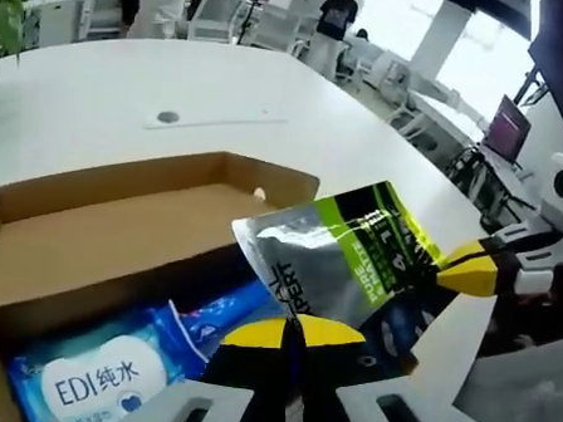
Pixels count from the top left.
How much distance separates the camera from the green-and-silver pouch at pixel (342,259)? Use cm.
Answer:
14.7
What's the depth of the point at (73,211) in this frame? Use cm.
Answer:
21.1
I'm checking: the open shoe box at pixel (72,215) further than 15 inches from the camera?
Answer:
No
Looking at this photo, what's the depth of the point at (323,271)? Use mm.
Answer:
138
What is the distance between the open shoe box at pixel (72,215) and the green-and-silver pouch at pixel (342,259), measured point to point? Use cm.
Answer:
25.2
